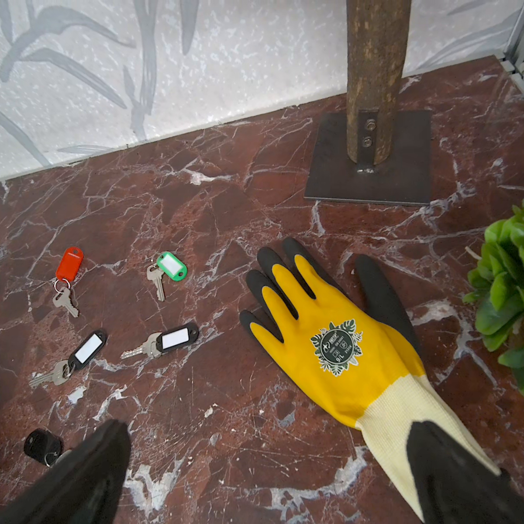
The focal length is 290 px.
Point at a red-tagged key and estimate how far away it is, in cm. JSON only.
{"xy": [71, 260], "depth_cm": 40.0}
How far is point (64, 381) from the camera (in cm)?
33.2
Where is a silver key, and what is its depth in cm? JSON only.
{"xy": [60, 374], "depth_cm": 33.8}
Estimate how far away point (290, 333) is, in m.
0.28
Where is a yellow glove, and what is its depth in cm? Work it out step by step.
Position in the image: (345, 352)
Endpoints: (325, 410), (412, 331)
Apparent size = √((412 - 325)² + (410 - 331)²) = 118 px
Physical size ≈ 9.9 cm
Depth = focal length · physical size / apparent size = 290 · 9.9 / 118 = 24.3 cm
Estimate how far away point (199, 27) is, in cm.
40.3
